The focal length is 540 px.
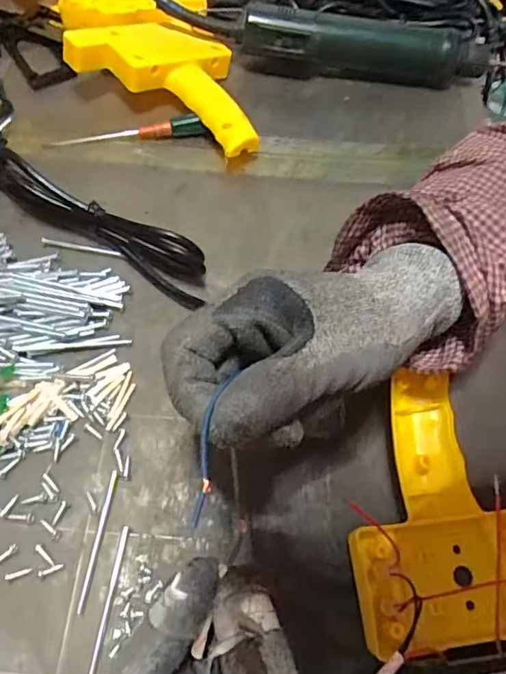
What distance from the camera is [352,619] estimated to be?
0.915 ft

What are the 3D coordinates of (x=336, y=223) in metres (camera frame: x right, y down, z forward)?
(0.062, -0.083, 0.394)

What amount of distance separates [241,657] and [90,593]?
134 mm

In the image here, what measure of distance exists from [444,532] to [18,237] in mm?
332

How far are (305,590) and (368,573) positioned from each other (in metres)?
0.034

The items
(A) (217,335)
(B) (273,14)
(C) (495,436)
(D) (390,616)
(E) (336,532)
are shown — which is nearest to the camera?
(A) (217,335)

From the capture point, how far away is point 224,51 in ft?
1.473

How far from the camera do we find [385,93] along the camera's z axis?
470 mm

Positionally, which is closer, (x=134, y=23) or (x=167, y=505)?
(x=167, y=505)

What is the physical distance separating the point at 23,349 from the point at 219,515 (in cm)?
15.8

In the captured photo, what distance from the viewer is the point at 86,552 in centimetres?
28.8

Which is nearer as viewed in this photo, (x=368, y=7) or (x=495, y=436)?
(x=495, y=436)

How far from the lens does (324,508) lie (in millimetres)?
304

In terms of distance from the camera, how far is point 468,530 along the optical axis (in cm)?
29.3

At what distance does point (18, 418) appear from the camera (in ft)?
1.019

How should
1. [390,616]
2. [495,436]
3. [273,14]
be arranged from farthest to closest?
[273,14] → [495,436] → [390,616]

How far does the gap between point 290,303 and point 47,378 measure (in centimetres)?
17.8

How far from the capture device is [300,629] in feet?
0.911

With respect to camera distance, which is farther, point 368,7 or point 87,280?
point 368,7

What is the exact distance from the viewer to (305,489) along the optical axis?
1.014 feet

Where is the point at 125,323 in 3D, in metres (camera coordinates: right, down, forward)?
(-0.084, -0.009, 0.353)

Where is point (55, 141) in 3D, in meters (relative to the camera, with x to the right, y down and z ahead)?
(-0.157, -0.156, 0.426)

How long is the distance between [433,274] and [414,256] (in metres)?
0.015
